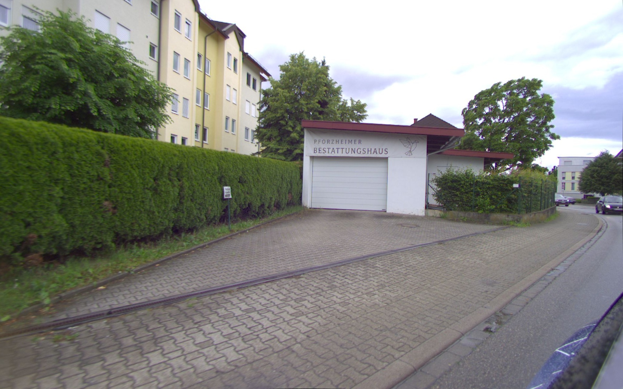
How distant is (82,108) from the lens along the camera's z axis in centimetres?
1054

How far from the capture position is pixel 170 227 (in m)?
6.89

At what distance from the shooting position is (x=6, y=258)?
3.78 m

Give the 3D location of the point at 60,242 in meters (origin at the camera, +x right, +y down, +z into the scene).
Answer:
(-3.32, 0.67, 4.34)

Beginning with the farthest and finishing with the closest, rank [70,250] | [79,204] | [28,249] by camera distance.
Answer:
[70,250], [79,204], [28,249]

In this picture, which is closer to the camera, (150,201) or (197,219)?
(150,201)

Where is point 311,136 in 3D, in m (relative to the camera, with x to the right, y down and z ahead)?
(0.20, -2.54, 15.64)

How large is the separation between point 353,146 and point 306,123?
246 cm

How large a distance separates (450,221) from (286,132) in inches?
617

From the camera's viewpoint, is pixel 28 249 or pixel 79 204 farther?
pixel 79 204

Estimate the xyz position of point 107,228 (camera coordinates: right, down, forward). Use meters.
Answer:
(-3.08, 0.55, 4.97)

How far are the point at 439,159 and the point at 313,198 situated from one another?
32.0 feet

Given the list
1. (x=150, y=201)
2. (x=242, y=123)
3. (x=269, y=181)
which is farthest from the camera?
(x=242, y=123)

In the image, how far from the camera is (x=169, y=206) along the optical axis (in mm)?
6226

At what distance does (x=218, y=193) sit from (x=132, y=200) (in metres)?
2.93

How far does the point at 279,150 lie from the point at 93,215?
63.9 ft

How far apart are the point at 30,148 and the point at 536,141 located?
30711mm

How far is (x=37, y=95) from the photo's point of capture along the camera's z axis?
33.0 feet

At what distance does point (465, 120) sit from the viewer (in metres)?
30.4

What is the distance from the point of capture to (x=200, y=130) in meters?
26.4

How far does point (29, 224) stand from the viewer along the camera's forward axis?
3.92 meters

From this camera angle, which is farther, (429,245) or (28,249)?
(429,245)

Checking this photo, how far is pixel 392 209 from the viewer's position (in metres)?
14.7
